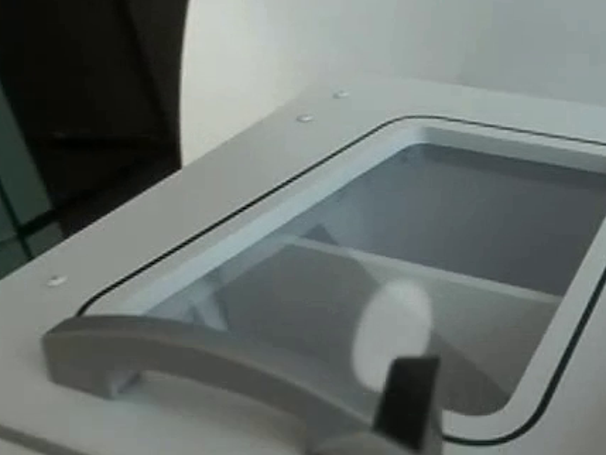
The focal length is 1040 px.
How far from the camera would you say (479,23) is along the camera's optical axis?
1.884 ft

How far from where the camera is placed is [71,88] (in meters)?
2.00

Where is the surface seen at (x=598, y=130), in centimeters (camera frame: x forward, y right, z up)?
(46.1, 13.4, 4.5)

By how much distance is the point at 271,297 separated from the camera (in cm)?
44.6

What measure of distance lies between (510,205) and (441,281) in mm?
88

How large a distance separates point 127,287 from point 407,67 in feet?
0.92

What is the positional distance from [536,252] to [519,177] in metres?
0.04

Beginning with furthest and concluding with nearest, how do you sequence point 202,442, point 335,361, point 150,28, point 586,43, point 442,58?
point 150,28 > point 442,58 > point 586,43 > point 335,361 > point 202,442

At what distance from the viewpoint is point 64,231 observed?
5.776 feet

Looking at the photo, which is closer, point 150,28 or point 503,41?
point 503,41

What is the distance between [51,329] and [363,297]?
0.13 meters

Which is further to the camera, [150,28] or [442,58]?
[150,28]

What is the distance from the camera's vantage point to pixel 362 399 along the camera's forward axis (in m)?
0.28

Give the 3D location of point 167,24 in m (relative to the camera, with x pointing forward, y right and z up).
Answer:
(1.780, -0.210, 0.329)

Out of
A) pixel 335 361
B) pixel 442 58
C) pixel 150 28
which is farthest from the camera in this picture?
pixel 150 28

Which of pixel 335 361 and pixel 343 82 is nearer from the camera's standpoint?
pixel 335 361

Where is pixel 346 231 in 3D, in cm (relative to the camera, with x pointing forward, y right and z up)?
(46.8, 2.0, -0.2)

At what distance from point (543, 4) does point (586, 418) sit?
0.31 m

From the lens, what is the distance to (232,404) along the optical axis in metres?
0.32

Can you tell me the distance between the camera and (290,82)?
67.3 cm

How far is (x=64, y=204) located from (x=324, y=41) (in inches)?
48.68

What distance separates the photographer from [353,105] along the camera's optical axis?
523 mm

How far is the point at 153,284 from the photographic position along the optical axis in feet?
1.29
